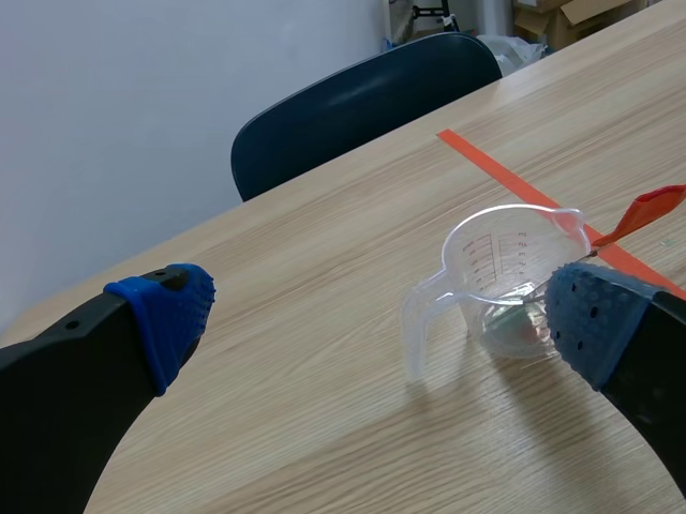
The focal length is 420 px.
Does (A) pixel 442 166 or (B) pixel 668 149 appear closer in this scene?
(B) pixel 668 149

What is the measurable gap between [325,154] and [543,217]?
40.2cm

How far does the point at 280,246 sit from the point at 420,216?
0.170m

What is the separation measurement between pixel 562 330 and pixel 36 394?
108 millimetres

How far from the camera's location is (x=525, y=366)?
0.309m

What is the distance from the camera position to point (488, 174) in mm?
480

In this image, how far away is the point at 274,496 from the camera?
300 millimetres

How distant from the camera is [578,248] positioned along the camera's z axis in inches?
10.89

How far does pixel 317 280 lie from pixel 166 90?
63.6cm

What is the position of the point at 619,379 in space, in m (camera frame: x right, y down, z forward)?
(0.057, 0.024, 0.087)

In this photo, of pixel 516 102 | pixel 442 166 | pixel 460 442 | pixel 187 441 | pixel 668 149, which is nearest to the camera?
pixel 460 442

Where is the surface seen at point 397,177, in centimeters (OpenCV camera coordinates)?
(6.3, -11.1, 53.3)

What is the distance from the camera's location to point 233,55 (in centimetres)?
103.6

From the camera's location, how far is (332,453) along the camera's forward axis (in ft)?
1.015

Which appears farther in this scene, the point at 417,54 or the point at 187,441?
the point at 417,54

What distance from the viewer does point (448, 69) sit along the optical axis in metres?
0.639

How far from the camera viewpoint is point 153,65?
32.27 inches
